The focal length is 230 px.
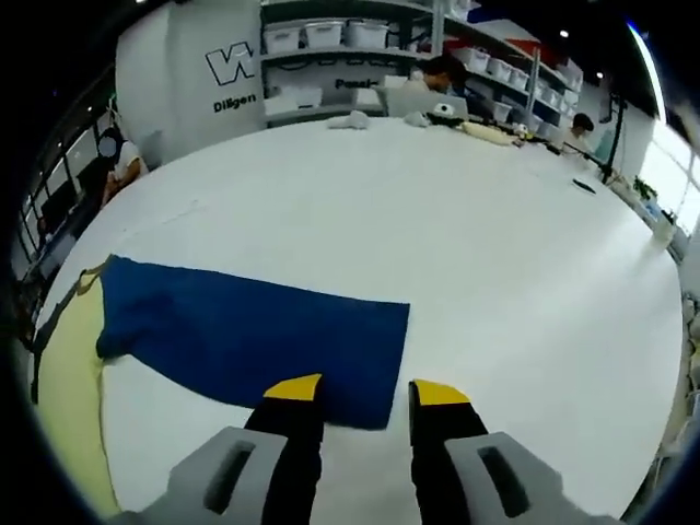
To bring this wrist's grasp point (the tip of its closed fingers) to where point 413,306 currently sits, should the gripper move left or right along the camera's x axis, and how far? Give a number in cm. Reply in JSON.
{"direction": "right", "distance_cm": 2.6}

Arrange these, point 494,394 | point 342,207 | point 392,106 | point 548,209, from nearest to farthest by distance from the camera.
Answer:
1. point 494,394
2. point 342,207
3. point 548,209
4. point 392,106

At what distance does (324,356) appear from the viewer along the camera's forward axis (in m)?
0.136

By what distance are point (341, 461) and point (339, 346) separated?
0.238 ft

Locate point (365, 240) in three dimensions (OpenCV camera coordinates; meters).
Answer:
(0.003, -0.031, 0.216)

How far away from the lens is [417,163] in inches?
14.58

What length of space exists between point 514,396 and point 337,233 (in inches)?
8.10

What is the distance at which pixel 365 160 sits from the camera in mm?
376

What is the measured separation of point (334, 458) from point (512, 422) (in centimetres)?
10.9

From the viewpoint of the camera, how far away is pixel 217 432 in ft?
0.310

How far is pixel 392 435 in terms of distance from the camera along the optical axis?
0.337ft

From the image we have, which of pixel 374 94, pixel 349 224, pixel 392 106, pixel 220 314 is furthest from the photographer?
pixel 374 94

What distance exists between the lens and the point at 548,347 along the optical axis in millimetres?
132

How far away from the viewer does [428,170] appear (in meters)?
0.351

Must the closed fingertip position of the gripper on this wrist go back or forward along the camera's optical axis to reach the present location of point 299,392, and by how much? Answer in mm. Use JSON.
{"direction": "back", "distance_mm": 38}

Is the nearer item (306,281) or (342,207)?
(306,281)

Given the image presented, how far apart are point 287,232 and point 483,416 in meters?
0.232

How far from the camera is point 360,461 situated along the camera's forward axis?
3.65 inches

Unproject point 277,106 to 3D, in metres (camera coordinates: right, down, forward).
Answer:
(-0.681, -1.323, 1.386)

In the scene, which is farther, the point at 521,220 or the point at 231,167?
the point at 231,167

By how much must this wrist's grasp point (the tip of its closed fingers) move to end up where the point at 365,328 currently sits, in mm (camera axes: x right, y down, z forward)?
(-9, -18, 23)

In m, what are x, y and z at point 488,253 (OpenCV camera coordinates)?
(0.125, -0.020, 0.206)

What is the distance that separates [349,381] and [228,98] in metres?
2.647

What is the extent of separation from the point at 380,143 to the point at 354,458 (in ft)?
1.769

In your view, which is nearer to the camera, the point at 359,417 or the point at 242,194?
the point at 359,417

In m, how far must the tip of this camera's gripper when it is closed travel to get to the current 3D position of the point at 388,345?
0.018

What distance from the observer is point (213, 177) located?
0.371 m
